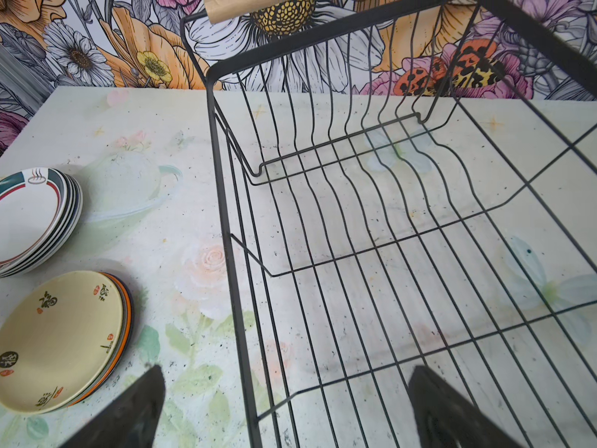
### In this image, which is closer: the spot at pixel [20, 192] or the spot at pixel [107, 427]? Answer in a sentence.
Measured from the camera, the closer of the spot at pixel [20, 192] and the spot at pixel [107, 427] is the spot at pixel [107, 427].

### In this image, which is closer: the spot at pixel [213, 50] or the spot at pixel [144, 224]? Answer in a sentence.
Measured from the camera, the closer of the spot at pixel [213, 50] and the spot at pixel [144, 224] is the spot at pixel [144, 224].

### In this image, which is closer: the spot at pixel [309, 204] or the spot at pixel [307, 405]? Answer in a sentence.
Measured from the camera, the closer of the spot at pixel [309, 204] and the spot at pixel [307, 405] is the spot at pixel [307, 405].

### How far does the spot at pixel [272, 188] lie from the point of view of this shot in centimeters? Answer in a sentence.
The range from the camera to the spot at pixel [272, 188] is 38.4 centimeters.

